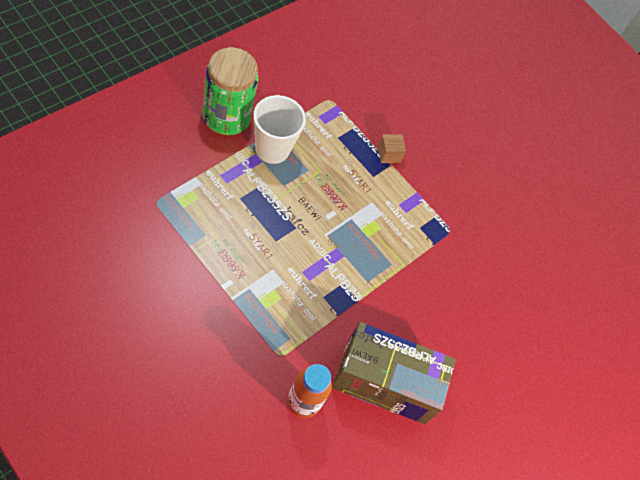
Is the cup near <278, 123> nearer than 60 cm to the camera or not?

no

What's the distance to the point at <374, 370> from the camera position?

97.0 cm

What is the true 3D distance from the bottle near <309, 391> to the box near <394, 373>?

10.9 cm

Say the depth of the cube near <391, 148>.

116.7 cm

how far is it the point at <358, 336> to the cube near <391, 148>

31.0 cm

